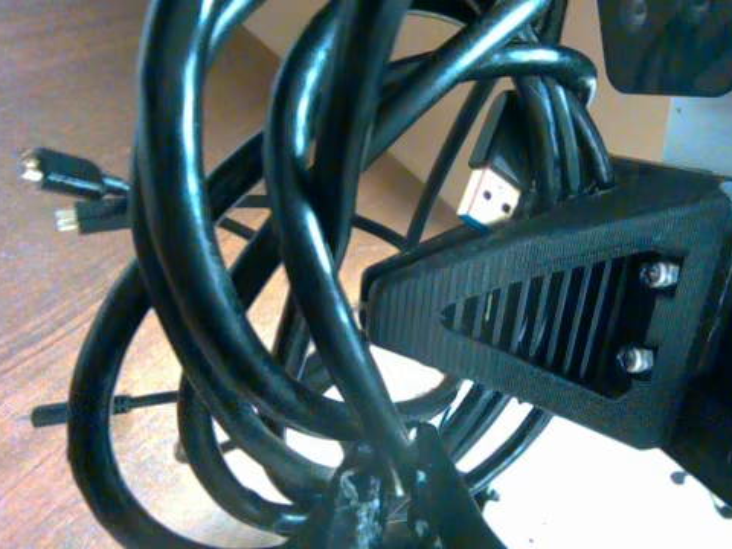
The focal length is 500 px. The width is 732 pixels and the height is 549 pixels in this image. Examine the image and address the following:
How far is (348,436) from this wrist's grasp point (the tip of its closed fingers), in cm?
1.3

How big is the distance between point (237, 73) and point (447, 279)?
77.5cm

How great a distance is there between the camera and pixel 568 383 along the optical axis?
10.7cm

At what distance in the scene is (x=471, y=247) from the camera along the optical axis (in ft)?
0.336

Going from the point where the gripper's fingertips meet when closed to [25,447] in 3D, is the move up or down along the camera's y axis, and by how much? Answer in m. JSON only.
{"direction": "down", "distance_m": 0.101}

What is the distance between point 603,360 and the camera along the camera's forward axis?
11.0 cm

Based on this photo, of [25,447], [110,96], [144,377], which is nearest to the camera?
[25,447]

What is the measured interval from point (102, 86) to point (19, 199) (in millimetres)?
206

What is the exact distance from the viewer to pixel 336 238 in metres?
0.085

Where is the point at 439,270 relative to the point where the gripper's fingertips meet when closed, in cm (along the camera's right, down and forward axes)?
(0.8, -3.5, 0.6)

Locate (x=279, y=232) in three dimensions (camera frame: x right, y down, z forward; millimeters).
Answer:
(-14, -7, 83)

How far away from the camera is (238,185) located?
0.302ft

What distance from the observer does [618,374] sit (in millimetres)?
108

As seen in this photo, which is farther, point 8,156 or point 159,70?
point 8,156

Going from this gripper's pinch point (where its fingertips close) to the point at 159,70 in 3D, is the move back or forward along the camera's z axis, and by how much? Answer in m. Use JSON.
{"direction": "back", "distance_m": 0.024}

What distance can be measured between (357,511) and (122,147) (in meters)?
0.639

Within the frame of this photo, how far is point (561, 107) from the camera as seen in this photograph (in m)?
0.110

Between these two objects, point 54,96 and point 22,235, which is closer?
point 22,235

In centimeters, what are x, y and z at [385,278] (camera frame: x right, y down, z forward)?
(0.4, 0.1, 10.4)

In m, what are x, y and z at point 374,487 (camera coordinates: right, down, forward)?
(0.001, 0.030, 0.069)

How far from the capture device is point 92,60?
65.7 cm

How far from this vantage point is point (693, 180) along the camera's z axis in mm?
98

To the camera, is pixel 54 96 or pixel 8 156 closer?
pixel 8 156

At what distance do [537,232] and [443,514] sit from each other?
0.061 m

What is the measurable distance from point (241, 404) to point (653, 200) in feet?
0.305

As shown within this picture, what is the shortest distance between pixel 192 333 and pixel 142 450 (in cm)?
41.8

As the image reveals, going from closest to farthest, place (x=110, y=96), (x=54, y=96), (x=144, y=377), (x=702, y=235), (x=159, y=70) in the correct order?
(x=159, y=70) → (x=702, y=235) → (x=144, y=377) → (x=54, y=96) → (x=110, y=96)
